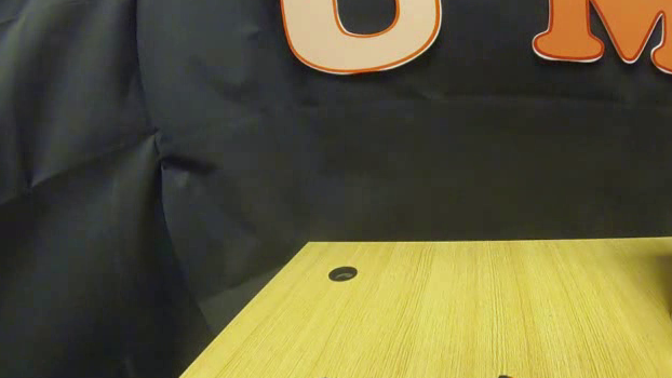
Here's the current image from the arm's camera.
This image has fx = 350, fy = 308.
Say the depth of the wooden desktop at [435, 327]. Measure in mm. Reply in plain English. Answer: The depth of the wooden desktop at [435, 327] is 391mm.
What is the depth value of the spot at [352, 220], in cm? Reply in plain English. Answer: The camera sees the spot at [352, 220] at a depth of 65.9cm.
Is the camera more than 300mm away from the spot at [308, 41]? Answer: Yes
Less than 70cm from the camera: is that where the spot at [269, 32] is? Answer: Yes
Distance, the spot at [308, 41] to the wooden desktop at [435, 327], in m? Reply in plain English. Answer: The segment joining the spot at [308, 41] and the wooden desktop at [435, 327] has a length of 0.539m.
